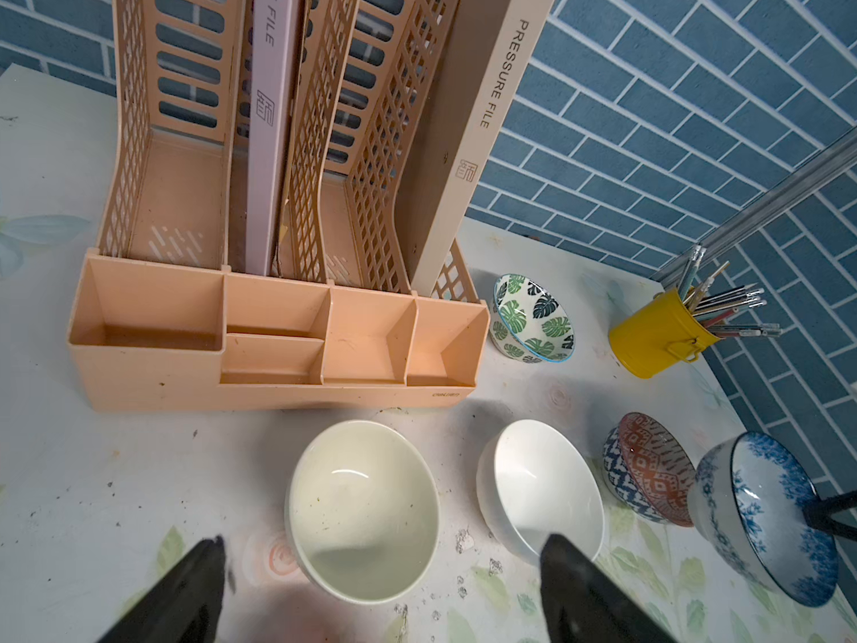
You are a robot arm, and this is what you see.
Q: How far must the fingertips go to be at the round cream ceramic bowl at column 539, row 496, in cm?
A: 32.9 centimeters from the fingertips.
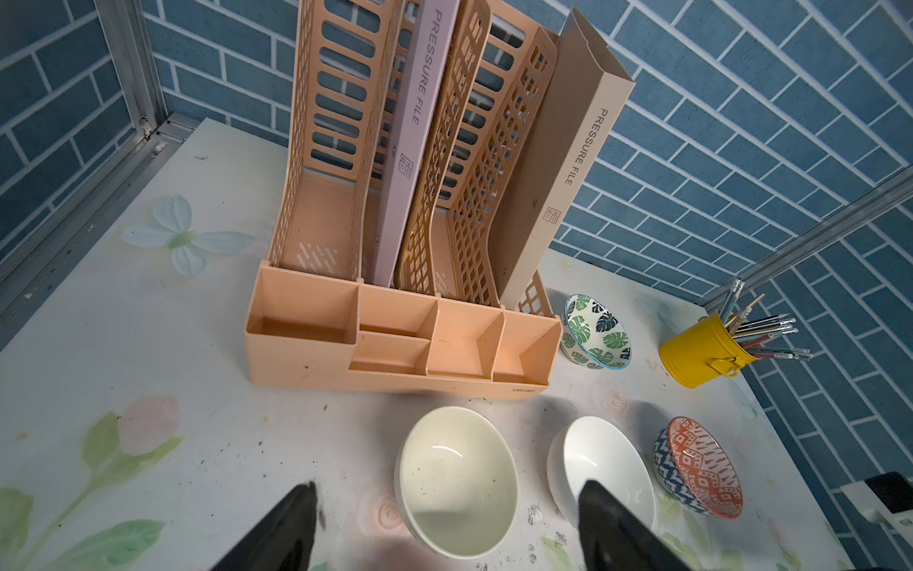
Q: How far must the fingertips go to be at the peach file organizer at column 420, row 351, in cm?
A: 25.0 centimeters from the fingertips.
